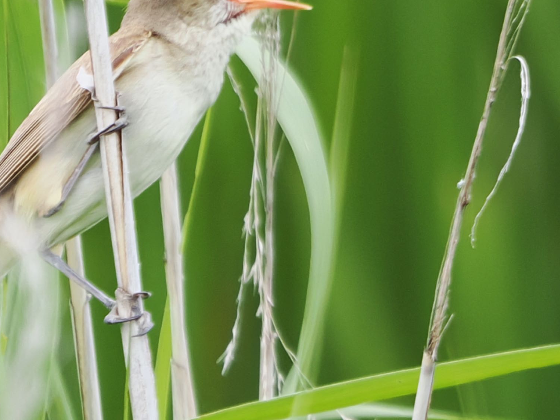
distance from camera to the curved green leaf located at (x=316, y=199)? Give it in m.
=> 0.396
